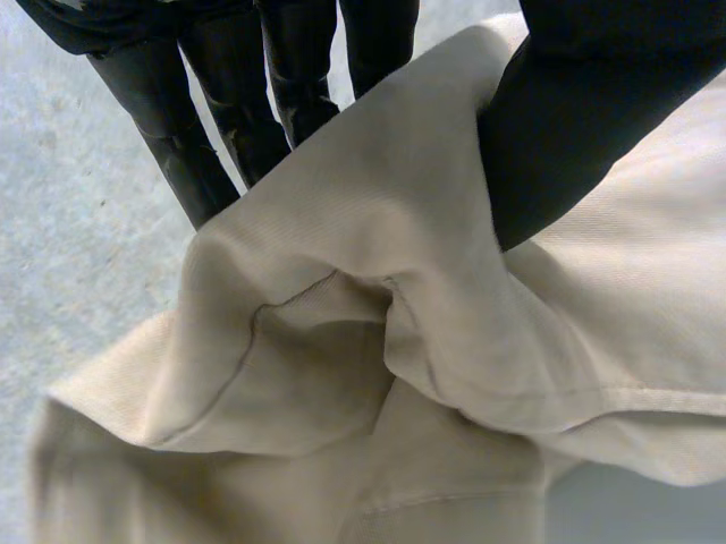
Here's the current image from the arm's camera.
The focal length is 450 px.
In this picture, how far from the camera is the point at (33, 139)? (in cm) Return JSON.
Answer:
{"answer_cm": 48.9}
How far is it from the point at (83, 288) over to the point at (33, 139)? (in cm) Return JSON.
Answer:
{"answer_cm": 17.2}
i need the depth for the point at (50, 256)
(in cm) Return JSON.
Answer:
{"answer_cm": 49.8}
Compute the depth of the point at (82, 305) in camera coordinates. (in cm) Return JSON.
Answer:
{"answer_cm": 51.4}
Is the point at (83, 288) less than 70 cm out from the lens? Return JSON.
Answer:
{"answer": true}
How far is the point at (82, 305) to the point at (47, 282)? (in cm) Return JSON.
Answer:
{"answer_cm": 4.3}
Could you estimate how far the point at (17, 399) is from the camera? (in cm) Return JSON.
Answer:
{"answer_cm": 48.7}
Please report the distance between the lens and the point at (47, 282). (in cm) Return JSON.
Answer:
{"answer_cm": 49.7}
